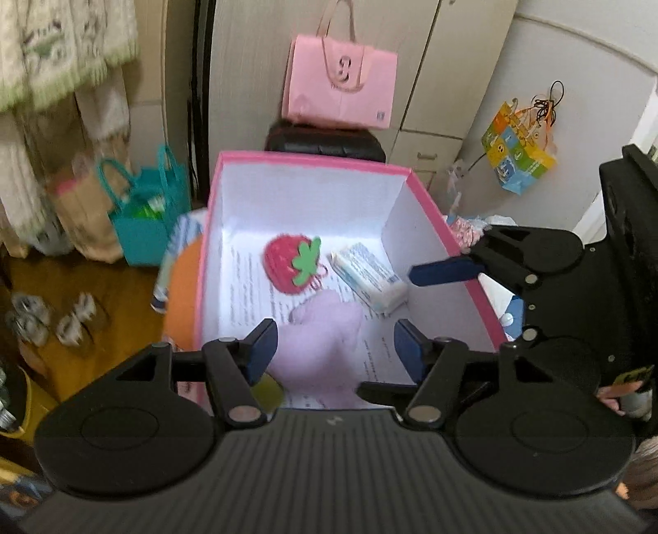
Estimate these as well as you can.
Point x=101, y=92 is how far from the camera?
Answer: 66.3 centimeters
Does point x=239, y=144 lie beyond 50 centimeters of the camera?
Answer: Yes
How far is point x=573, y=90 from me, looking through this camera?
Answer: 65.0 centimeters
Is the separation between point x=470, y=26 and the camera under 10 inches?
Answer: No
